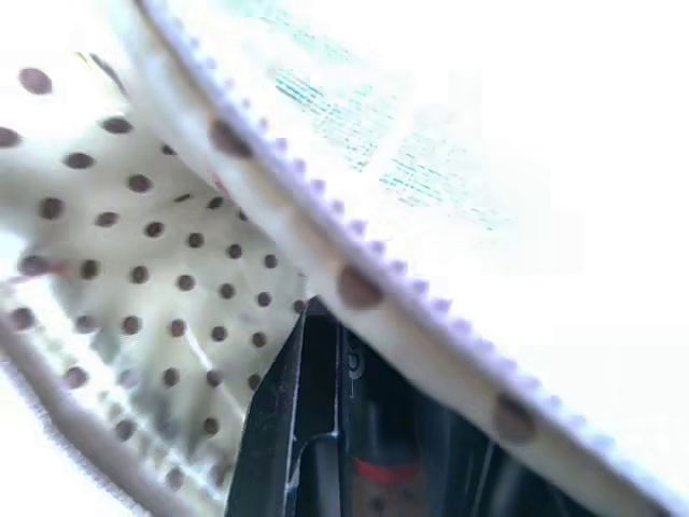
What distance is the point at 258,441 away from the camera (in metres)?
0.062

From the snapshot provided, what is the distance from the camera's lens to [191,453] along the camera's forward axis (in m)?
0.083

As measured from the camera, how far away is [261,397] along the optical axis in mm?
68

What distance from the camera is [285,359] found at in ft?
0.232

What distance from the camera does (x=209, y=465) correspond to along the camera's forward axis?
0.083 meters

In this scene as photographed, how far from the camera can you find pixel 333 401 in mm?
66

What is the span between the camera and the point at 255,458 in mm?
60
